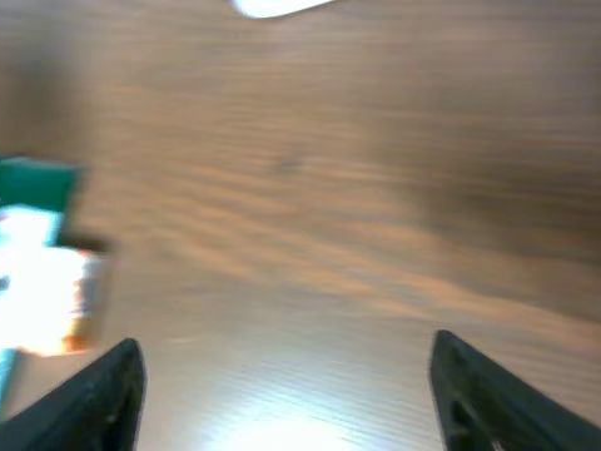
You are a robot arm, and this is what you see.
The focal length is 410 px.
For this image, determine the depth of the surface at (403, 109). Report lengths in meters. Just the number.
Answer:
0.268
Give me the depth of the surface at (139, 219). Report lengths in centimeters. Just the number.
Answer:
30.6
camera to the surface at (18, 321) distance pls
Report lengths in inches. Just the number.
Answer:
11.7
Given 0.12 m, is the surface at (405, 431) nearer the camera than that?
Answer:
No
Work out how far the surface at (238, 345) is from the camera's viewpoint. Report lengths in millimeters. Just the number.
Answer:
262
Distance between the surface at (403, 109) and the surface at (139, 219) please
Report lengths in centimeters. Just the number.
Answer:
20.7
